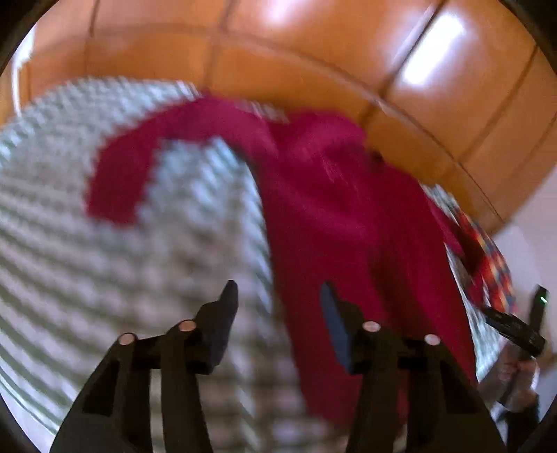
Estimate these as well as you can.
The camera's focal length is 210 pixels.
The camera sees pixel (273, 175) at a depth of 0.257 m.
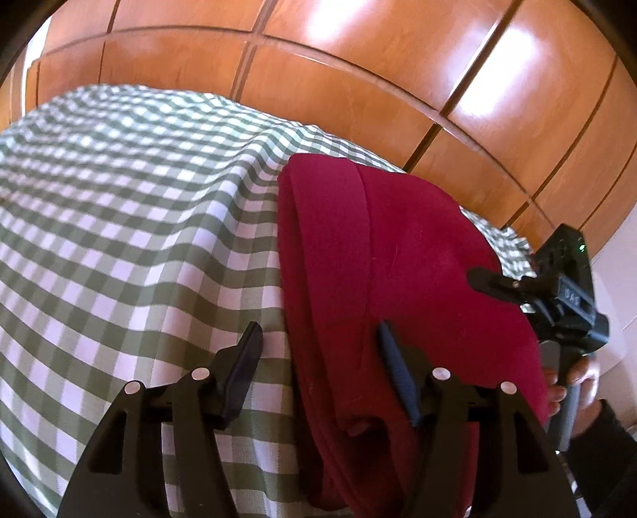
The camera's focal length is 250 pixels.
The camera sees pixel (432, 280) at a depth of 0.149 m.
